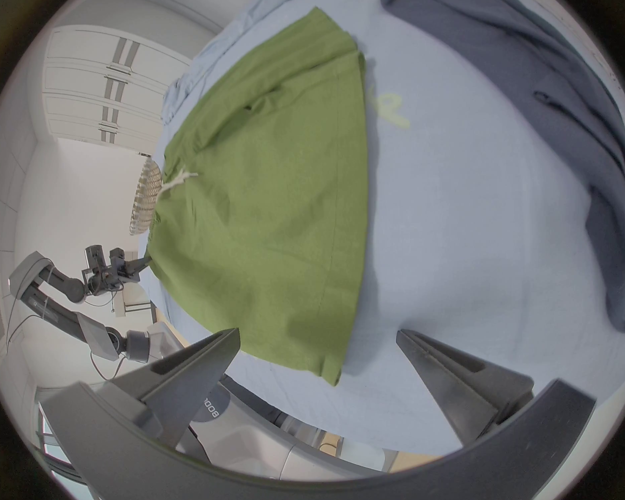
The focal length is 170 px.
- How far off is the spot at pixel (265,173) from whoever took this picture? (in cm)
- Approx. 13.5 cm.
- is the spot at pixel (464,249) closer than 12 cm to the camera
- Yes.
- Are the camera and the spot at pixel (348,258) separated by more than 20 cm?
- No.
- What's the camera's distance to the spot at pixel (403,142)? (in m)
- Approx. 0.085 m.
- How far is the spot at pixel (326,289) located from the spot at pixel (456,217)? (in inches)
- Approx. 3.2 in.
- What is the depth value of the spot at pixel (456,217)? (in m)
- Approx. 0.070 m.
